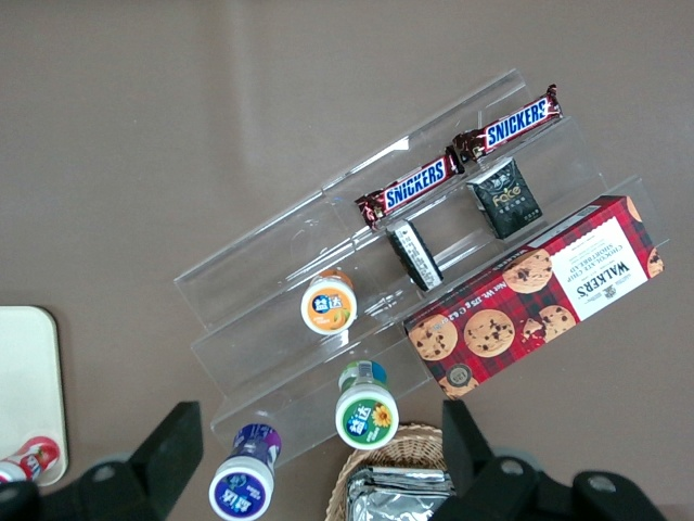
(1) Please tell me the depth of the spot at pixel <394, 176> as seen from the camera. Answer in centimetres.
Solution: Estimated at 55.8 centimetres.
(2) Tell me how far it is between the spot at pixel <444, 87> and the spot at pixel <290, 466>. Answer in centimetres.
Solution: About 55.1 centimetres.
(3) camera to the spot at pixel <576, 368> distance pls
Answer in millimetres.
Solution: 595 millimetres.
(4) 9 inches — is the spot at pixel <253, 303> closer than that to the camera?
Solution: no
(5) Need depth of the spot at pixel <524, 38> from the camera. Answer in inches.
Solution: Somewhere near 21.4 inches.
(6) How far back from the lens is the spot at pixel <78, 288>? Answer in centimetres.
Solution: Maybe 57.5 centimetres.
